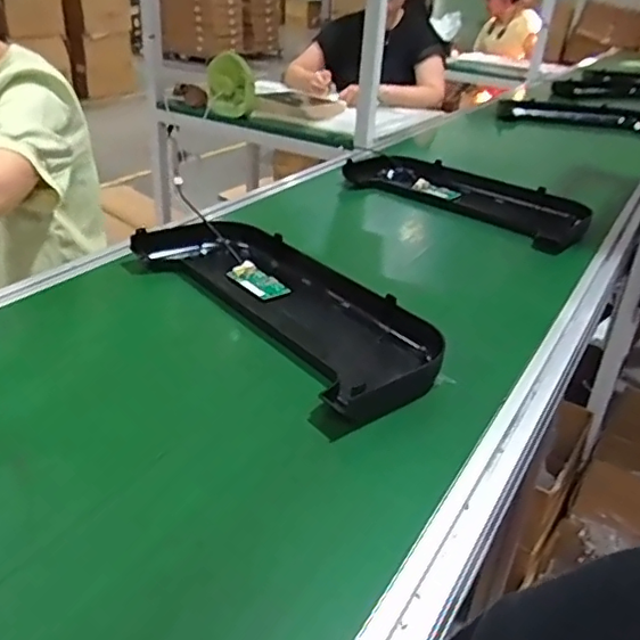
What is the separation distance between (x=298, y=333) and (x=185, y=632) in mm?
361

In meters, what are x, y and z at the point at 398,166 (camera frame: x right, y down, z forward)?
(0.172, -0.338, 1.414)

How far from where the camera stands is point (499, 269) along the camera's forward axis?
1.157 meters

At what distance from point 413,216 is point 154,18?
4.203 feet

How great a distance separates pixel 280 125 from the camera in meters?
1.888

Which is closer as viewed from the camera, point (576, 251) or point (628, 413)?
point (576, 251)

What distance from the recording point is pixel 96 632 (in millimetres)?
562

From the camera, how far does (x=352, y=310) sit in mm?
854

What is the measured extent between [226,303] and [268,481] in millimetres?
289

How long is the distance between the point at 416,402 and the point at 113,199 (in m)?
2.285

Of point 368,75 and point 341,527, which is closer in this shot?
point 341,527

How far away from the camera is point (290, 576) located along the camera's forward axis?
613 millimetres

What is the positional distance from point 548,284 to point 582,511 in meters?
0.629

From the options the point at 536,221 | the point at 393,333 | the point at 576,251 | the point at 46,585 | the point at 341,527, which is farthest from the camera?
the point at 536,221

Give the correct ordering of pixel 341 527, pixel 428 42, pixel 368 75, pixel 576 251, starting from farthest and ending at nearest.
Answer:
pixel 428 42, pixel 368 75, pixel 576 251, pixel 341 527

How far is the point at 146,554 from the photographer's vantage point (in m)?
0.597

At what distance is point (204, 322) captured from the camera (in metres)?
0.830

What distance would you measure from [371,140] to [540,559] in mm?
1106

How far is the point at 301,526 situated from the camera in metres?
0.626

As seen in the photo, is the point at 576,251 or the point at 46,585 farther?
the point at 576,251

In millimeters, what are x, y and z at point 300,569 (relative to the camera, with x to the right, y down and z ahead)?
(-19, 241, 616)

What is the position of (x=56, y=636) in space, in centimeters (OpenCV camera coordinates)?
(-22.6, 27.1, 54.9)

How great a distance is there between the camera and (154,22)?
2038mm
